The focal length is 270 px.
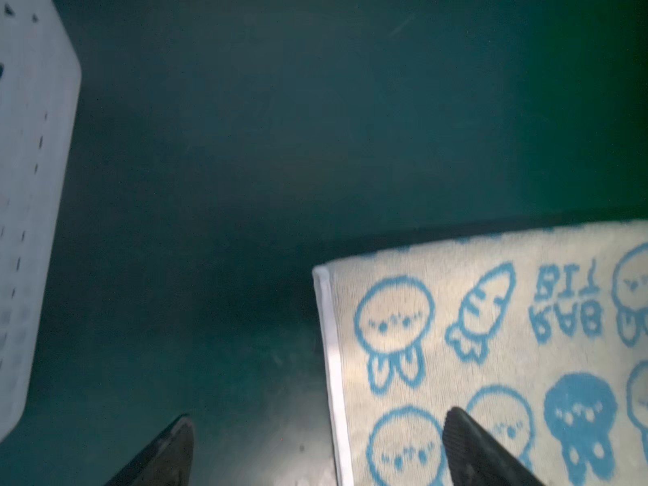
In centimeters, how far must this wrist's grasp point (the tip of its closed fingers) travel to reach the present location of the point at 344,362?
7.2

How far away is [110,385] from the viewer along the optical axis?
0.14 m

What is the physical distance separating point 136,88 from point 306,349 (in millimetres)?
177

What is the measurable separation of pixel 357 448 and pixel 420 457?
0.04m

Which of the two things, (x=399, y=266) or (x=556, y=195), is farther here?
(x=556, y=195)

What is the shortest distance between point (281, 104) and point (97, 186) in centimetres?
11.6

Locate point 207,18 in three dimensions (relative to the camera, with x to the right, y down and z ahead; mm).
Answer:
(-73, -130, 177)

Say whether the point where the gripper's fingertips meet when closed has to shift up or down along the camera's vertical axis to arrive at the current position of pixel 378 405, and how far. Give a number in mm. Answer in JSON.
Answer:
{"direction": "down", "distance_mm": 35}

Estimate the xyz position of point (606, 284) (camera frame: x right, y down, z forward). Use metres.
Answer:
(0.194, 0.027, 0.190)

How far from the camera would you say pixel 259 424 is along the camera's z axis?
0.489 ft

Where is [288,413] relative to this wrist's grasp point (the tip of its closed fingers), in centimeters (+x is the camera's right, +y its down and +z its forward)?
(-1.8, 3.6, 6.2)

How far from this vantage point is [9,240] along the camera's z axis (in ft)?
0.38

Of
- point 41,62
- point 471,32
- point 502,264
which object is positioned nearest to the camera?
point 41,62

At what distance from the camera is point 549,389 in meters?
0.18

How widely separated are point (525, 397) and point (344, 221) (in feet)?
0.52

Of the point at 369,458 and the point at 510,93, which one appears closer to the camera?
the point at 369,458

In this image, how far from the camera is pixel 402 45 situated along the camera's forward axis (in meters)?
0.19

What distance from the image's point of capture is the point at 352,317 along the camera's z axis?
0.17 m

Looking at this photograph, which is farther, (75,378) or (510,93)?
(510,93)

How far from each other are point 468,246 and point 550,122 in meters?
0.11

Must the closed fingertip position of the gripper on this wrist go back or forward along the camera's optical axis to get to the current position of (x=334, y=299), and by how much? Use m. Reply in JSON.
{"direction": "forward", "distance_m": 0.074}

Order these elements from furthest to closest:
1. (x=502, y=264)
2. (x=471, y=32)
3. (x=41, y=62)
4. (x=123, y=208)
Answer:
(x=471, y=32) > (x=502, y=264) > (x=123, y=208) > (x=41, y=62)

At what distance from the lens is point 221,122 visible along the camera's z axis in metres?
0.17

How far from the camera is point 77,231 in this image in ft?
0.49

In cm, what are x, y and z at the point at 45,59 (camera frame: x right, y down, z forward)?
(-12.7, -7.8, 12.7)

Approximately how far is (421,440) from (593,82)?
267mm

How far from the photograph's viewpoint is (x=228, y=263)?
159 millimetres
